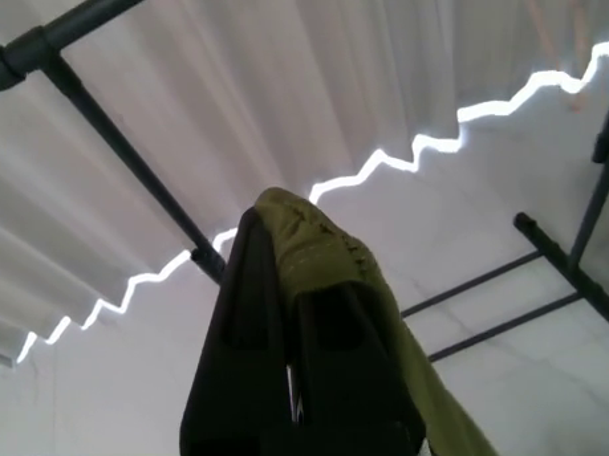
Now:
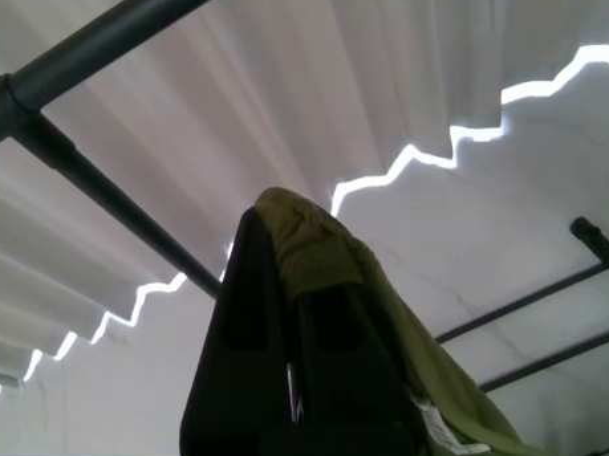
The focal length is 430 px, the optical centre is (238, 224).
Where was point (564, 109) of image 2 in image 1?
[513, 122]
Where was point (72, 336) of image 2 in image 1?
[66, 320]
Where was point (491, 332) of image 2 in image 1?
[441, 311]
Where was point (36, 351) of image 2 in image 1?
[31, 333]
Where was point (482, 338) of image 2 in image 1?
[433, 316]
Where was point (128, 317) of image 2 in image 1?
[118, 304]
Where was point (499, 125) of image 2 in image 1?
[458, 137]
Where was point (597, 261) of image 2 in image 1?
[534, 249]
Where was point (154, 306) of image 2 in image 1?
[143, 295]
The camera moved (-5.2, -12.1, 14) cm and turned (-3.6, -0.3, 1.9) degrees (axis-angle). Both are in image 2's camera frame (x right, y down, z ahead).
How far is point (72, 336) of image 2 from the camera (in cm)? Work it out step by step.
In image 1: (66, 320)
Lens distortion: small
With the camera's turn undone = (66, 320) rotated by (3.6, 0.3, -1.9) degrees = (73, 297)
Disparity in y = 297 - 336 = -39 px
Pixels from centre = 297 - 224 = 73 px
Depth = (focal length * move down - pixels from centre * move ahead) / disparity = (430 * (-12.1) - 73 * 14) / (-39) = (-5203 - 1022) / (-39) = -6225 / (-39) = 159.6 cm
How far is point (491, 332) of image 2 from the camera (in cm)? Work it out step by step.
In image 1: (441, 311)
Lens distortion: small
With the camera's turn undone = (441, 311) rotated by (3.6, 0.3, -1.9) degrees = (444, 277)
Disparity in y = 277 - 332 = -55 px
Pixels from centre = 277 - 224 = 53 px
Depth = (focal length * move down - pixels from centre * move ahead) / disparity = (430 * (-12.1) - 53 * 14) / (-55) = (-5203 - 742) / (-55) = -5945 / (-55) = 108.1 cm
